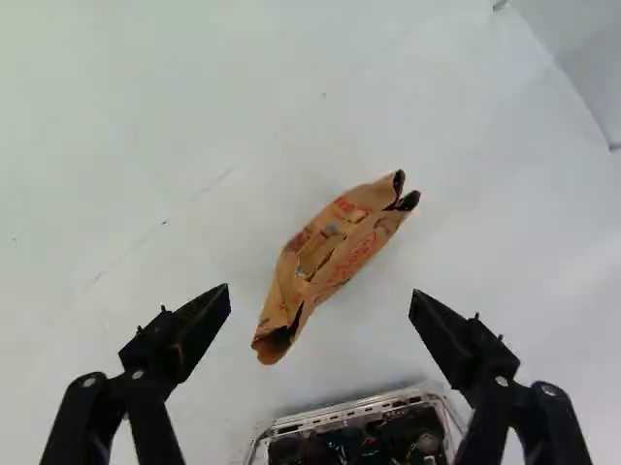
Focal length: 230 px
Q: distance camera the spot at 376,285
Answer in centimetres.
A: approximately 68.4cm
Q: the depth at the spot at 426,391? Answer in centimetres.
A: approximately 62.9cm
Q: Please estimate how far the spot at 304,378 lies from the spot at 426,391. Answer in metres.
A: approximately 0.349m
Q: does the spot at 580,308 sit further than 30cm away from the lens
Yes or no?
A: yes
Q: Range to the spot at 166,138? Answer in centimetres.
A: approximately 68.8cm
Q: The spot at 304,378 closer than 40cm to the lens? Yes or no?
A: no
